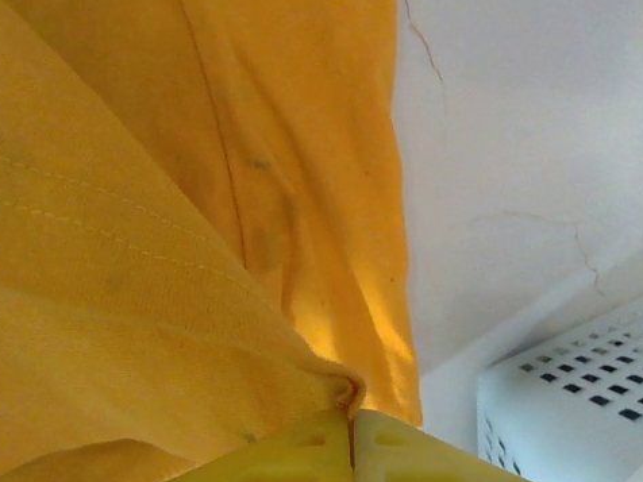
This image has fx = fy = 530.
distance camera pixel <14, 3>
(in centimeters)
In camera coordinates, pixel <14, 3> has a depth of 13.6 centimeters.
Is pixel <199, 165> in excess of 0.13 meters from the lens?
Yes.
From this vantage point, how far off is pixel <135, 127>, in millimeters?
Pixel <135, 127> has a depth from the camera of 156 millimeters.
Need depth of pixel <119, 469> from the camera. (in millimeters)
Pixel <119, 469> appears at a camera distance of 179 millimeters.
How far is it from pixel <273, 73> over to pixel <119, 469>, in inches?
The segment joining pixel <273, 73> and pixel <119, 469> has a length of 5.5 inches.
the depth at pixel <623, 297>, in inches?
From the lens, pixel <623, 297> is about 11.3 inches away.
